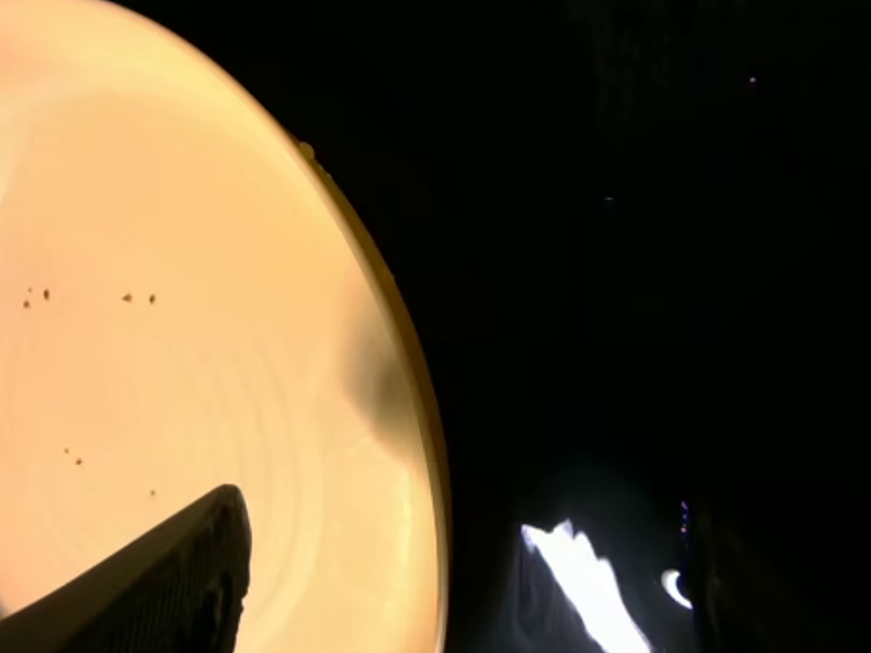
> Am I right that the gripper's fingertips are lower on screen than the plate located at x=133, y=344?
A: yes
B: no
A
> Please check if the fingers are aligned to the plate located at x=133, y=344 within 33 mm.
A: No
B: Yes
A
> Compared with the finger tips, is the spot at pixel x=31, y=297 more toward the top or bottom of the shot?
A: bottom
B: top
B
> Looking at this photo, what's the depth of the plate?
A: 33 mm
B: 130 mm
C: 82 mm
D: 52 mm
B
